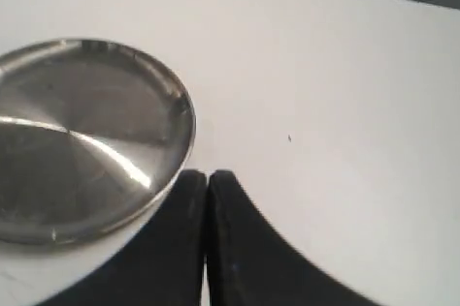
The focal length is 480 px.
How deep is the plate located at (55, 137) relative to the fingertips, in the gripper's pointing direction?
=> 345 mm
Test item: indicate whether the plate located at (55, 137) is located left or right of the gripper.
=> left
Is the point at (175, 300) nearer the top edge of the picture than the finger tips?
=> no
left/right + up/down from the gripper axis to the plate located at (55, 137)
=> left 146 mm, down 137 mm
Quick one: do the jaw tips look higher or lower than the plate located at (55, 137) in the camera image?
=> lower
